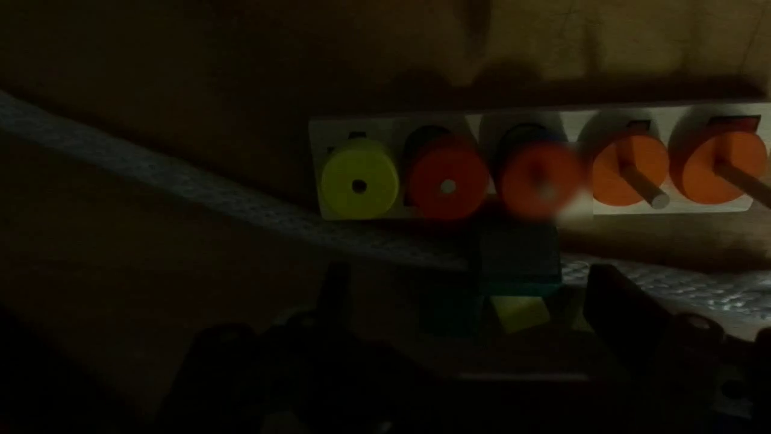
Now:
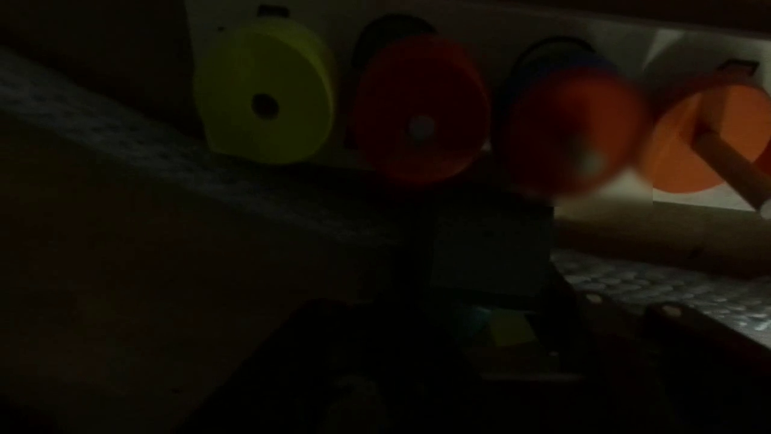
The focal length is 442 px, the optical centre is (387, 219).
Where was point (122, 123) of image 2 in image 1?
[268, 204]
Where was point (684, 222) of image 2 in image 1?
[647, 229]
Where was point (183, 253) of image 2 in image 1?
[296, 290]
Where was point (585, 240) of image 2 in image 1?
[578, 250]
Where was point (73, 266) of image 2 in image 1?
[222, 308]
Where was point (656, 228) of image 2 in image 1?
[628, 236]
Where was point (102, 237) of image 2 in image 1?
[244, 283]
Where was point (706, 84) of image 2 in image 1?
[617, 137]
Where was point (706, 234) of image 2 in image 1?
[667, 236]
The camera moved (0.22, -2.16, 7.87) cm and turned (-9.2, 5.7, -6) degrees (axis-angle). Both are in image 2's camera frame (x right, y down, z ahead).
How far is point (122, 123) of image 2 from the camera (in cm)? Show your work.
Same point in image 1: (268, 204)
Lens distortion: small
Without the rotation = (268, 204) rotated by (9.2, -5.7, 6) degrees = (222, 115)
Parallax in x = 222 - 122 = 100 px
Pixels from centre = 222 - 387 = -165 px
Depth = (focal length * move right - pixels from centre * move ahead) / parallax = (442 * 0.22 - (-165) * 7.87) / 100 = (97.24 - (-1298.55)) / 100 = 1395.79 / 100 = 14.0 cm
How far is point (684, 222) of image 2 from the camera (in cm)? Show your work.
Same point in image 1: (647, 229)
Lens distortion: small
Without the rotation = (647, 229) rotated by (9.2, -5.7, 6) degrees = (593, 183)
Parallax in x = 593 - 684 = -91 px
Pixels from centre = 593 - 387 = 206 px
Depth = (focal length * move right - pixels from centre * move ahead) / parallax = (442 * 0.22 - 206 * 7.87) / (-91) = (97.24 - 1621.22) / (-91) = -1523.98 / (-91) = 16.7 cm
